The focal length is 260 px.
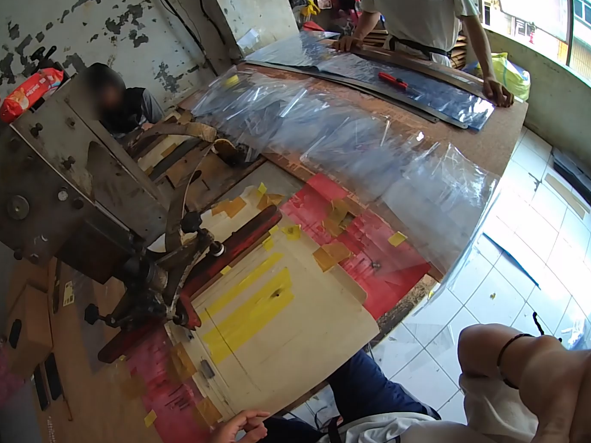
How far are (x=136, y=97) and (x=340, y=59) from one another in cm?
92.0

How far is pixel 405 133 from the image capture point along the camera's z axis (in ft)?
1.858

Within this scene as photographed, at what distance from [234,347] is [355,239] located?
28.6 cm

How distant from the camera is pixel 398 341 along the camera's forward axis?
3.542 ft

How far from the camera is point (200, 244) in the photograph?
392 millimetres

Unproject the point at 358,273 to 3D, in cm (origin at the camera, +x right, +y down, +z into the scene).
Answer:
(10.8, 8.8, 43.3)

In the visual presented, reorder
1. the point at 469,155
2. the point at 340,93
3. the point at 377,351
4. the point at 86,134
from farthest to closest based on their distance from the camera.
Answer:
the point at 377,351 → the point at 340,93 → the point at 469,155 → the point at 86,134

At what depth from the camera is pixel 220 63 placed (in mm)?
1373

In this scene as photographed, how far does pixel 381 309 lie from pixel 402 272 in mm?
72

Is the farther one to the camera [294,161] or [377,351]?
[377,351]

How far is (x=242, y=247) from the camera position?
18.18 inches

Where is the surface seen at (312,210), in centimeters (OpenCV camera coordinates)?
(3.5, -2.3, 53.2)

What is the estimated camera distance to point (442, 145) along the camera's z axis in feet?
1.692

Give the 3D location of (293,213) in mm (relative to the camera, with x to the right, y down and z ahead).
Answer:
(-4, -16, 538)

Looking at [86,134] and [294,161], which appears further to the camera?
[294,161]

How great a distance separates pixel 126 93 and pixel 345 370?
1330 mm

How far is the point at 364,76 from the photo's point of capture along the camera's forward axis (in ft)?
2.441

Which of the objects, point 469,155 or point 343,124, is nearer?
point 469,155

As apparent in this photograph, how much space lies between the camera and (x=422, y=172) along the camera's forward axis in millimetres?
487

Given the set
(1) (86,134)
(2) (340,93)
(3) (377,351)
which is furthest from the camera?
(3) (377,351)

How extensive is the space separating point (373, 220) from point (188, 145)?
2.139ft

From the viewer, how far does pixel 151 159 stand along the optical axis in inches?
32.91

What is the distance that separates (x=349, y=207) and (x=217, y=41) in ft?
4.719
